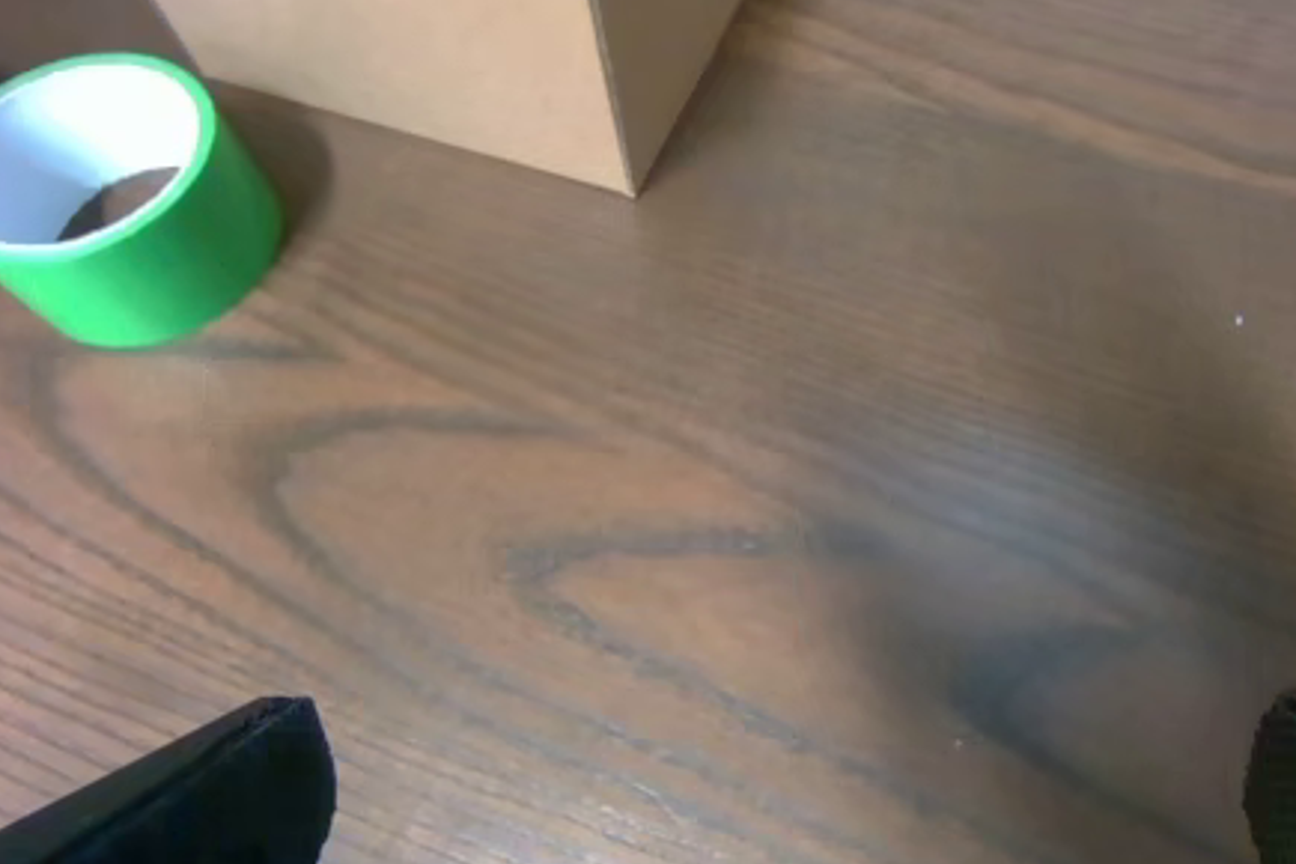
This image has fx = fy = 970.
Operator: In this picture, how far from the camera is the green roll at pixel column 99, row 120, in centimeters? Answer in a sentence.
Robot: In camera coordinates, the green roll at pixel column 99, row 120 has a depth of 33.9 cm.
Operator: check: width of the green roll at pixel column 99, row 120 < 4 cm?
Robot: no
